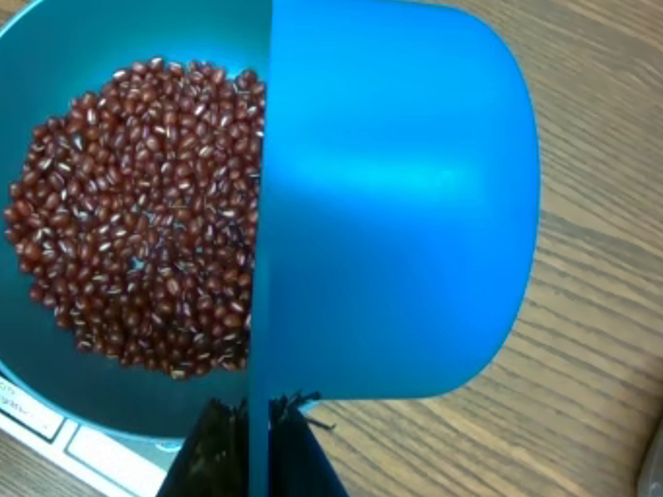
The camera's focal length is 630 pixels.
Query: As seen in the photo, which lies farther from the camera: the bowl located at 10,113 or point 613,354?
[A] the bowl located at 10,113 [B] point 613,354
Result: [B]
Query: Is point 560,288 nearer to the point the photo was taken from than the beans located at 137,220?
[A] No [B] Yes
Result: [A]
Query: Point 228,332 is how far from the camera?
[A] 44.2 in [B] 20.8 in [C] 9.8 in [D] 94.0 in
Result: [C]
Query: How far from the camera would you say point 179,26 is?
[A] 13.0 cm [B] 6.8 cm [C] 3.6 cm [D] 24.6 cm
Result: [D]
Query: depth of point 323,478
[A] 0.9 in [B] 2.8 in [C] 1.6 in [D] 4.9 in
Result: [B]
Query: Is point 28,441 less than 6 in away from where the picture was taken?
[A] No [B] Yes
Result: [A]
